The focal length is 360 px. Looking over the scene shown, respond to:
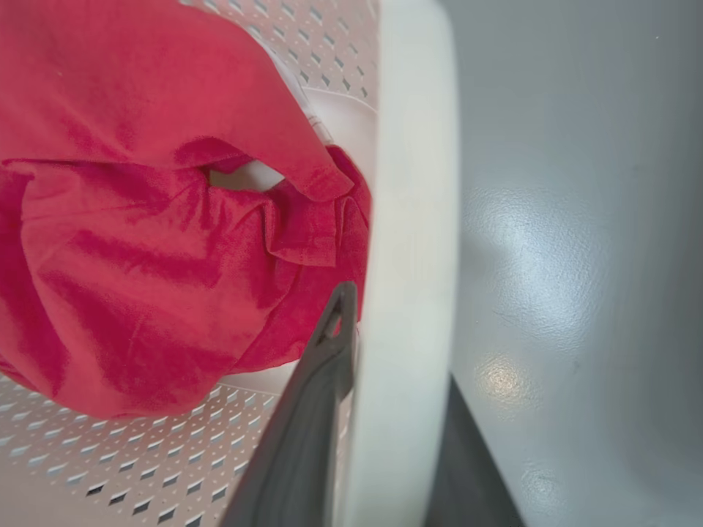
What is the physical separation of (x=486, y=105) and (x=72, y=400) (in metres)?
0.299

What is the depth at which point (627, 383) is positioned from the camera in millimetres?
259

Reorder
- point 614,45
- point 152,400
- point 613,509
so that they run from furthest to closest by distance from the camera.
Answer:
point 613,509
point 614,45
point 152,400

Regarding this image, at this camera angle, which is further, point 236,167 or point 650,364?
point 650,364

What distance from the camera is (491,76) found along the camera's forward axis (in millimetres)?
255

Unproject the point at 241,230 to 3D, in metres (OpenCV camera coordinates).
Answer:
(-0.048, -0.015, 0.159)

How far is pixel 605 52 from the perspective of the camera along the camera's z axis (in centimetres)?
23.2

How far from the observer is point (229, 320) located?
0.162 m

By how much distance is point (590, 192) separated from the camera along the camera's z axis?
24.8 centimetres

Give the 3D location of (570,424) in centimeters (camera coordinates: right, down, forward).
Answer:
(17.1, 12.6, 27.6)

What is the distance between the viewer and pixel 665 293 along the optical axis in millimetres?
242

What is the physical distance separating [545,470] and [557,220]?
202mm

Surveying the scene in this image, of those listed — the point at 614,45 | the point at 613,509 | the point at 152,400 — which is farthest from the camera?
the point at 613,509

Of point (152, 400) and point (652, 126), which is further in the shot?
point (652, 126)

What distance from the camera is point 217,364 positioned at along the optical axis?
167mm

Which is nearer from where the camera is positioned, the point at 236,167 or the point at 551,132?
the point at 236,167

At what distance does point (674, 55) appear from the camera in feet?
0.722

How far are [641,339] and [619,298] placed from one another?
3.4cm

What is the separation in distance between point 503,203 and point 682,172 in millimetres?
114

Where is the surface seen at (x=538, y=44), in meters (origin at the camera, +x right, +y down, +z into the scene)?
(0.130, -0.153, 0.244)

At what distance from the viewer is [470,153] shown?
0.267 metres

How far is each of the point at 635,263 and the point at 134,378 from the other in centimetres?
31.0

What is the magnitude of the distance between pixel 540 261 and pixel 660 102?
12.9 centimetres
